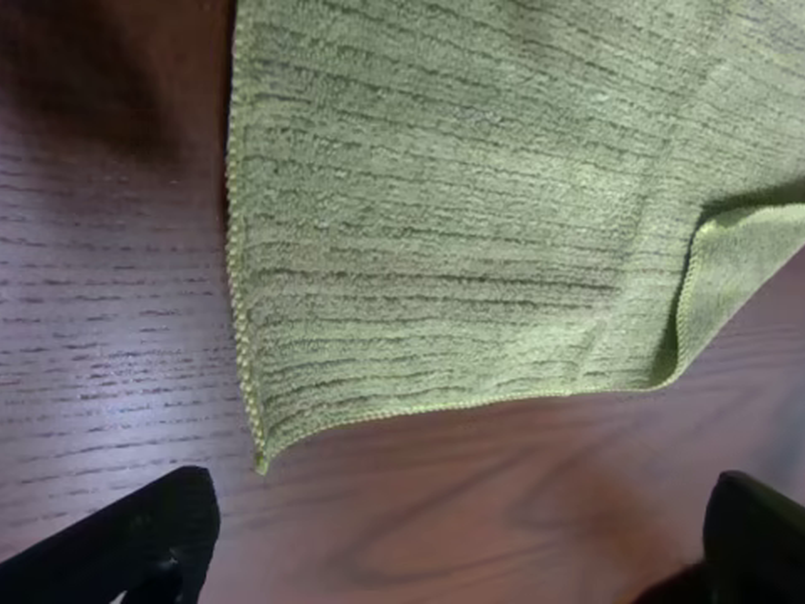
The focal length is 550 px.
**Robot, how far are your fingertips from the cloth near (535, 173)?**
12cm

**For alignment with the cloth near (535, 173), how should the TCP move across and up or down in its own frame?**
right: 3cm, then up: 3cm

